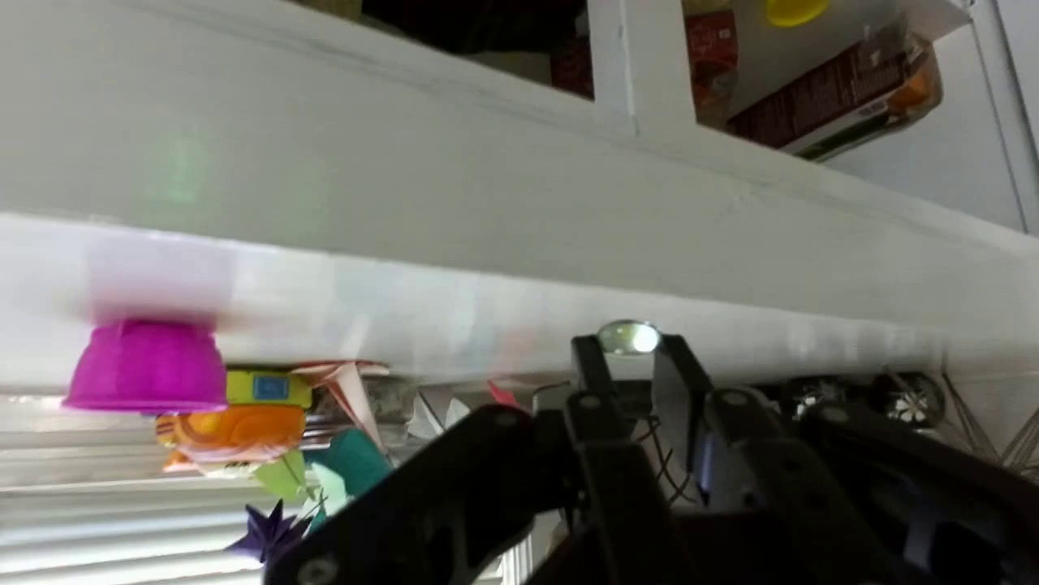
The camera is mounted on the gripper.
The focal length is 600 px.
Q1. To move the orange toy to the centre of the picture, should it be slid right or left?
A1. right

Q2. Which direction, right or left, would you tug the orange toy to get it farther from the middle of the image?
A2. left

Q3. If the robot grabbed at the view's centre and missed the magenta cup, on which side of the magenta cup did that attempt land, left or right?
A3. right

